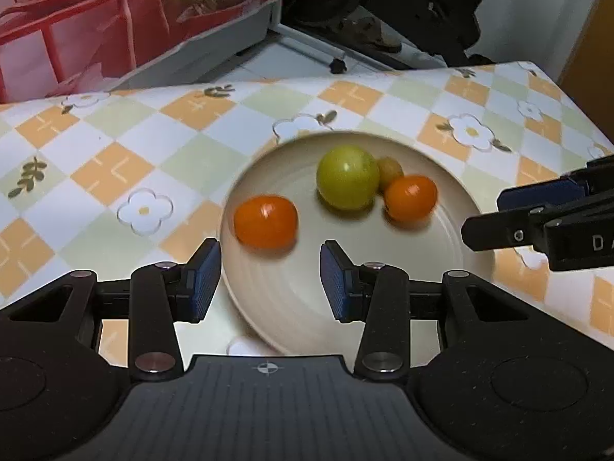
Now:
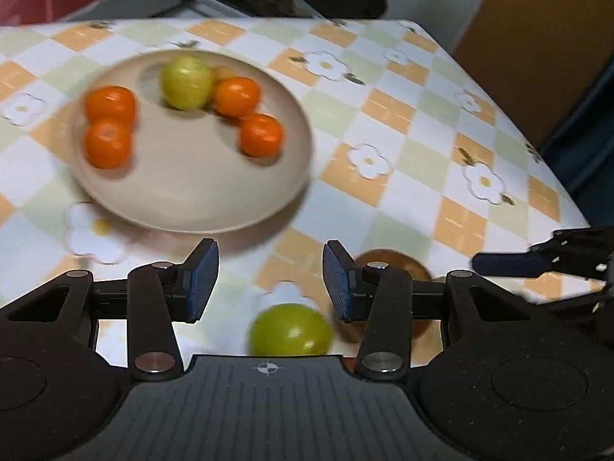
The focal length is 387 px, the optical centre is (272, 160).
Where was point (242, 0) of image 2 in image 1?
[328, 30]
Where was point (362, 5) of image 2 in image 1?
[456, 32]
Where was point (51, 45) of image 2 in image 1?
[163, 121]
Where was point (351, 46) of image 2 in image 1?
[487, 103]
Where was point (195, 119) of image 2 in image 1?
[360, 221]
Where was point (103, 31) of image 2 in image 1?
[222, 101]
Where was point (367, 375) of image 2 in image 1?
on the gripper
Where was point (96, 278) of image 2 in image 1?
hidden
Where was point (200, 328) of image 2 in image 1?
out of view
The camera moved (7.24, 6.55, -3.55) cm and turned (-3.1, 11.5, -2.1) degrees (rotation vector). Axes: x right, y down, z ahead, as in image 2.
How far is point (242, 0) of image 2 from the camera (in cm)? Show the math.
Same point in image 1: (328, 30)
Lens distortion: too large to triangulate
Depth by eye ≈ 139.5 cm
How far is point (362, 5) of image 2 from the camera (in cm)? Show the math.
Same point in image 1: (456, 32)
Lens distortion: too large to triangulate
Depth by eye ≈ 114.4 cm
